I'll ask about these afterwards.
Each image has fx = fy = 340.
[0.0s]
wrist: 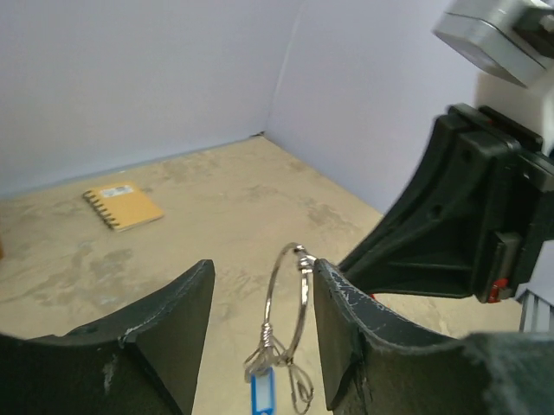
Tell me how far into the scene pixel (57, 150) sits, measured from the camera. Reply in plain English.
Roughly 54.8cm.
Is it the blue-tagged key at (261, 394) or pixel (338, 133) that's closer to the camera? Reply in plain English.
The nearer one is the blue-tagged key at (261, 394).
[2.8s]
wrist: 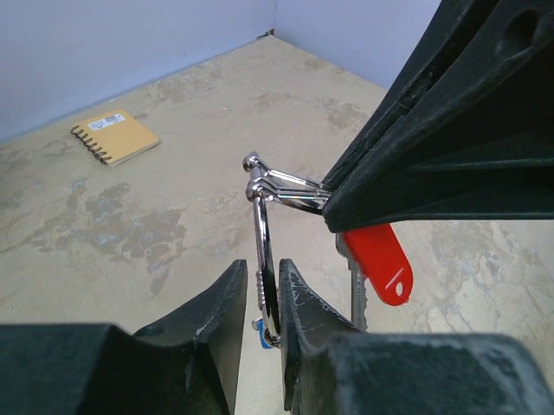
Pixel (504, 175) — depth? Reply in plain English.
Maybe 11.0cm.
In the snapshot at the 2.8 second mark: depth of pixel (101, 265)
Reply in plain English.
About 36.4cm from the camera.
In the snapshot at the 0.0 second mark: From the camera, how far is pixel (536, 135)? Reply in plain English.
I'd say 15.4cm.
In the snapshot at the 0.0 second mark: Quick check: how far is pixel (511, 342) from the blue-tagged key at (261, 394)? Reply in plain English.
About 28.4cm apart.
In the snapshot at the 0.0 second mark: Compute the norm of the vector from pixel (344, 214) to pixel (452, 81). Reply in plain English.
Best guess: 33.2cm.
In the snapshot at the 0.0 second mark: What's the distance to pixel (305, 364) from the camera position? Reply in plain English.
It's 42.2cm away.
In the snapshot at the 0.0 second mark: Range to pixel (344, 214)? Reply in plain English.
Maybe 72.5cm.
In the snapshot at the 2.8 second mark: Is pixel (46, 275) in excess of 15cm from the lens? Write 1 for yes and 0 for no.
1
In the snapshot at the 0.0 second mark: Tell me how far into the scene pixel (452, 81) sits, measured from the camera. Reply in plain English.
64.3cm from the camera.
